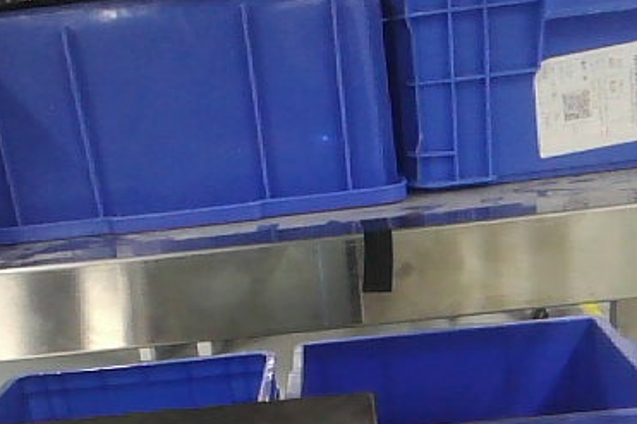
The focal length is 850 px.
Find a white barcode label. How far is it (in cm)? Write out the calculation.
Pixel: (601, 98)
Edges: (593, 51), (611, 145)
Size in the image = √((611 − 593)² + (145 − 51)²) = 96 px
Actual size ≈ 7.3 cm
Distance = focal length × actual size / size in the image = 850 × 7.3 / 96 = 64.6 cm
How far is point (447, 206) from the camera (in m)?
0.607
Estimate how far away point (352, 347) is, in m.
1.268
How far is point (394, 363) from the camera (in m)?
1.266
